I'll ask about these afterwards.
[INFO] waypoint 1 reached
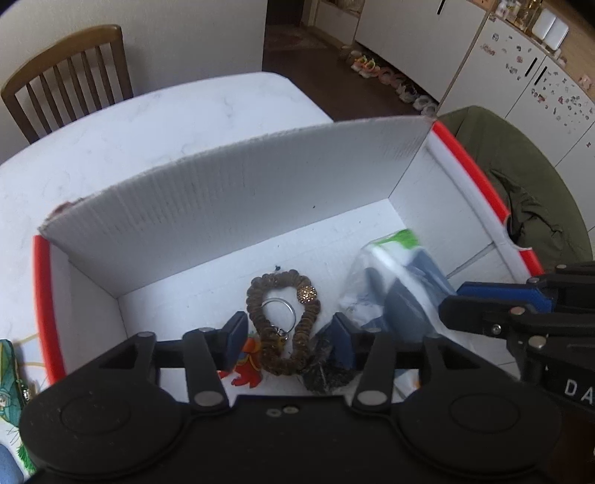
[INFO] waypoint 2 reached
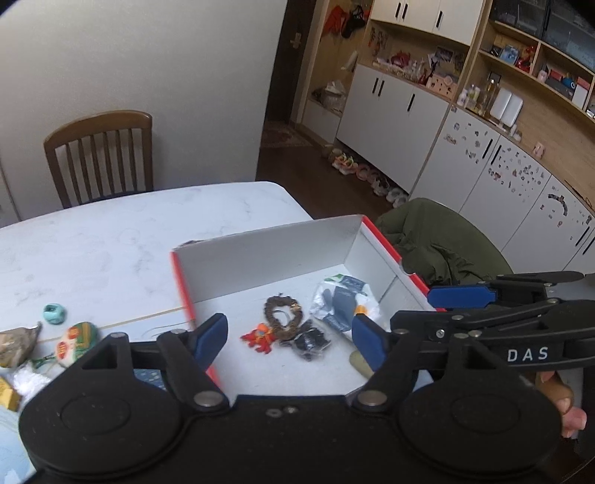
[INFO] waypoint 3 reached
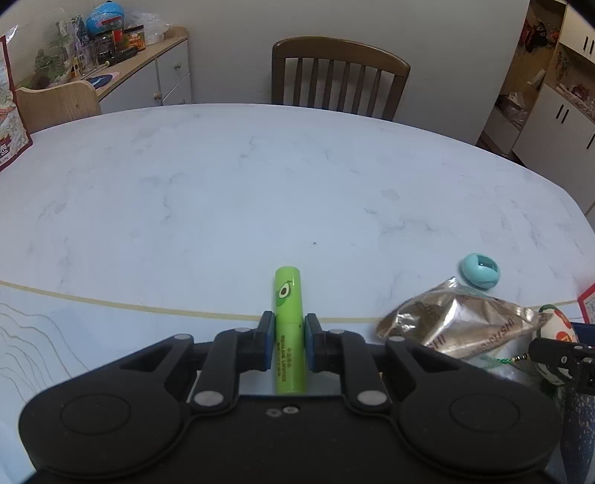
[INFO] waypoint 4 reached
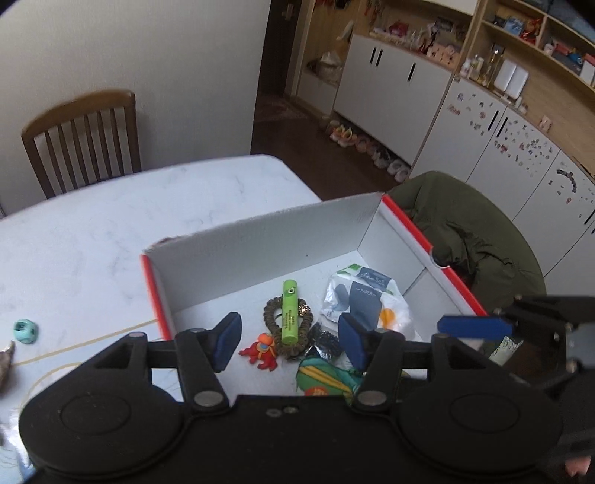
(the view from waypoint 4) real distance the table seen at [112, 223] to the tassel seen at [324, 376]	36.3 cm
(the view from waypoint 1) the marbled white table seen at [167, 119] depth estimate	29.0 cm
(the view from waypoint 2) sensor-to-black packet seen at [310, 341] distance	33.7 cm
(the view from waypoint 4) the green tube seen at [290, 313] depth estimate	28.7 cm
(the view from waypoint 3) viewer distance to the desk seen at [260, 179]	25.7 cm
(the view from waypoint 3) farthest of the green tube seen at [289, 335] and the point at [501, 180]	The point at [501, 180]
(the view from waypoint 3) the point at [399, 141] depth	33.5 cm
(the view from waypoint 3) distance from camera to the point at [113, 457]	3.4 cm
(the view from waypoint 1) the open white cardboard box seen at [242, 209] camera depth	18.2 cm
